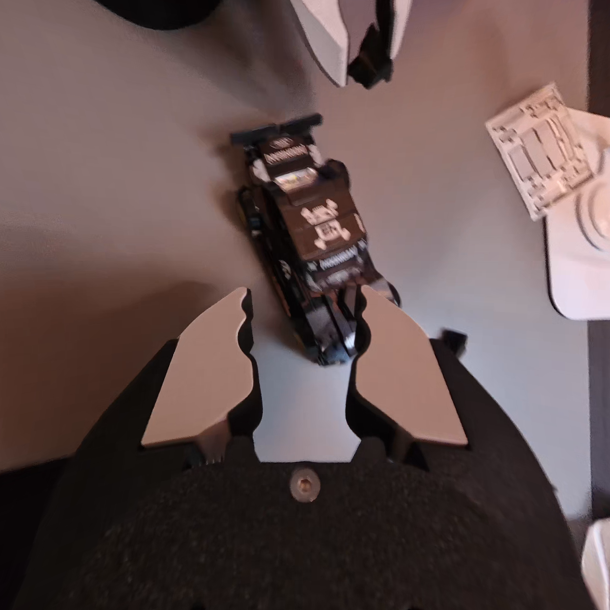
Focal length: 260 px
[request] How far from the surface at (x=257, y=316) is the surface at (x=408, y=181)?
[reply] ~17.5 cm
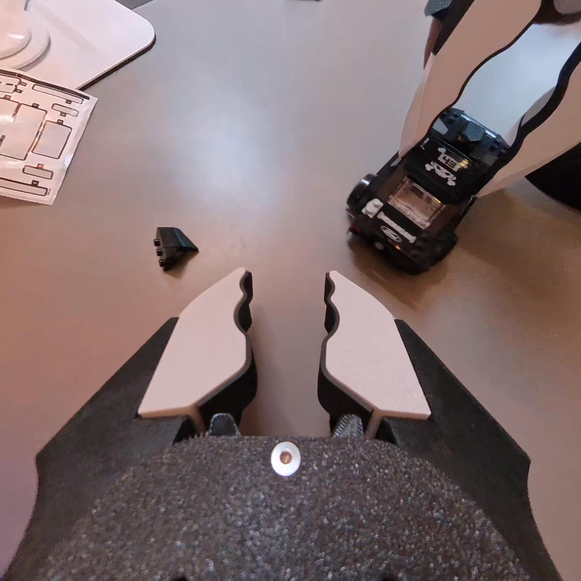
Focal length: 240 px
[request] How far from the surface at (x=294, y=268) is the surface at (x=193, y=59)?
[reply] ~23.3 cm
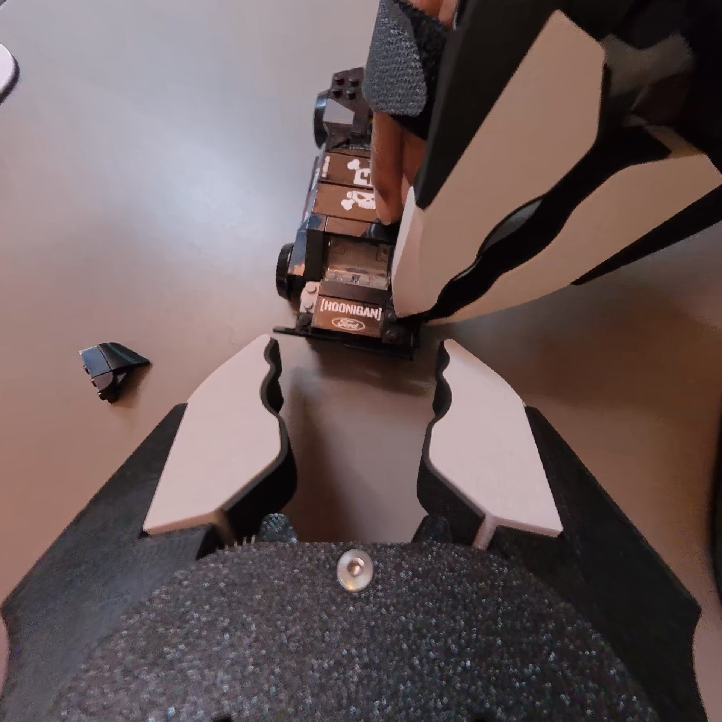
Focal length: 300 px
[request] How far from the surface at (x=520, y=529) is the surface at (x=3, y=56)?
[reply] ~38.1 cm
